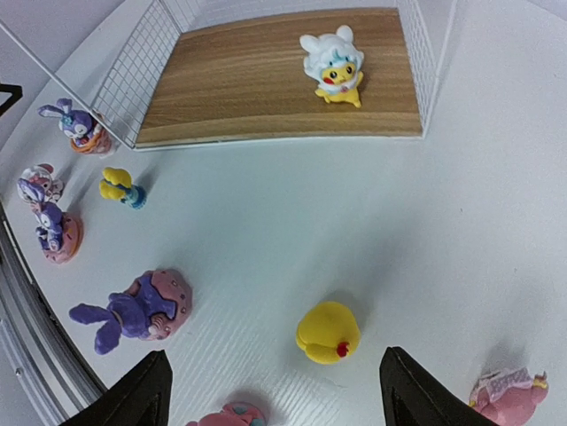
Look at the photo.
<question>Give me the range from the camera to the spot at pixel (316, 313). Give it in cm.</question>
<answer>Around 17.3 cm.</answer>
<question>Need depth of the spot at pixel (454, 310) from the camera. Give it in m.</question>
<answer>The camera is 0.190 m from the spot at pixel (454, 310).</answer>
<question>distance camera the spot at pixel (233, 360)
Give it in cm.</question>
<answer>I'd say 21.8 cm.</answer>
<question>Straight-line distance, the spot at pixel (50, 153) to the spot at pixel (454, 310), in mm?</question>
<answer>roughly 545 mm</answer>
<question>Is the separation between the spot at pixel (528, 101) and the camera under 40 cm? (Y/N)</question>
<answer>Y</answer>
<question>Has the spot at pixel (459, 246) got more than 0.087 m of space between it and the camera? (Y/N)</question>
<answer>Y</answer>
